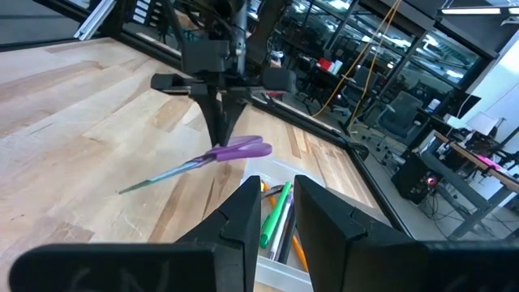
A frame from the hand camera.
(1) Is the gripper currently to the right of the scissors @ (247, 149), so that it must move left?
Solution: Yes
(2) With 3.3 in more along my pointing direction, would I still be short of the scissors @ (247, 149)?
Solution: Yes
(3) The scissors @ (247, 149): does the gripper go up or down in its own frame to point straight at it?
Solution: Down
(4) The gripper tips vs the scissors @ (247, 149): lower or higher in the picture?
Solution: Lower
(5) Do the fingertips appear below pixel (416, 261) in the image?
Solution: No
